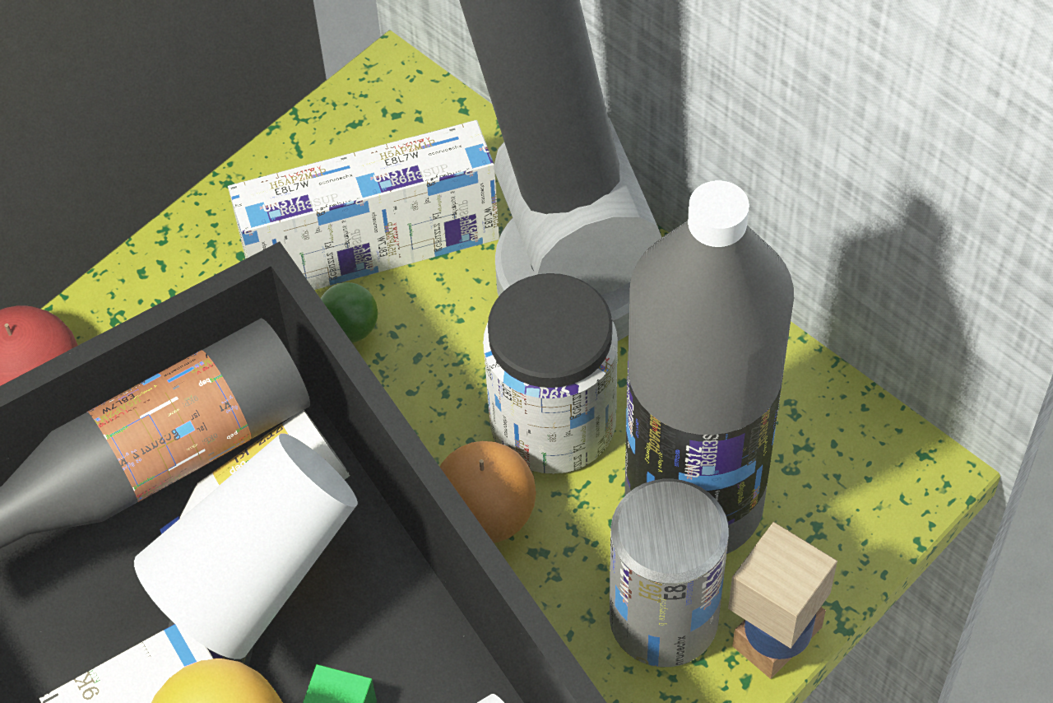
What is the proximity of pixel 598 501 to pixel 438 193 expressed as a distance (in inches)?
8.93

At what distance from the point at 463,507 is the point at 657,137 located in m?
0.309

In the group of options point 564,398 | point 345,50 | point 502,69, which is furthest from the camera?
point 345,50

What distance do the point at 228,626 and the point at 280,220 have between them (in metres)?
0.295

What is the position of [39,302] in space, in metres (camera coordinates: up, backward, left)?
(0.037, -1.613, 0.373)

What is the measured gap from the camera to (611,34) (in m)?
1.321

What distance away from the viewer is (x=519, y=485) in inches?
50.34

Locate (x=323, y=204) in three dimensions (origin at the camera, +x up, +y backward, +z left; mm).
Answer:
(94, -1352, 130)

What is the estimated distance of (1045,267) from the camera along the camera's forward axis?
1153mm

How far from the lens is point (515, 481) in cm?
127.7

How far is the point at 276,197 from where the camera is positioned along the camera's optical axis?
135.6cm

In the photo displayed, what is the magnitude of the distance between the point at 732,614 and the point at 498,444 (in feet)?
0.578

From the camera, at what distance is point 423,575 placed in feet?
4.266

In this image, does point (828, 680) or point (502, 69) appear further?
point (828, 680)

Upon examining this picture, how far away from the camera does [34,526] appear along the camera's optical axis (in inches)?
47.25

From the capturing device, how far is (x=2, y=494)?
1.198m

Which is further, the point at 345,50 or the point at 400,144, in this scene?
the point at 345,50
